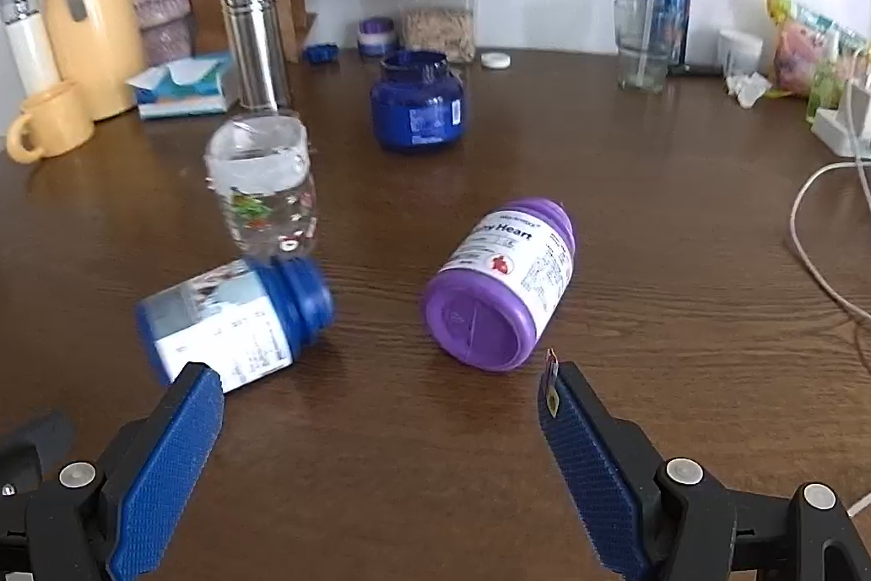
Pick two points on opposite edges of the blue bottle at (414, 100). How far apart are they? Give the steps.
True span ≈ 8.4 cm
Edges: (370, 100), (464, 100)
Apparent span = 464 − 370 = 94 px
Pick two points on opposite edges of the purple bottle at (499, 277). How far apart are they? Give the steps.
True span ≈ 5.8 cm
Edges: (454, 253), (555, 307)
Apparent span = √((555 − 454)² + (307 − 253)²) = 115 px
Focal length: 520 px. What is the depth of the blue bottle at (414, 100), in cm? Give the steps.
Distance = focal length × true span / apparent span = 520 × 8.4 / 94 = 46.5 cm
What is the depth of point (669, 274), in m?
0.309
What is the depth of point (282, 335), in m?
0.250
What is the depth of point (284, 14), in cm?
73.1
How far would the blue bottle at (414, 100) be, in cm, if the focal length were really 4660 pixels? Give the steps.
Distance = focal length × true span / apparent span = 4660 × 8.4 / 94 = 416.4 cm
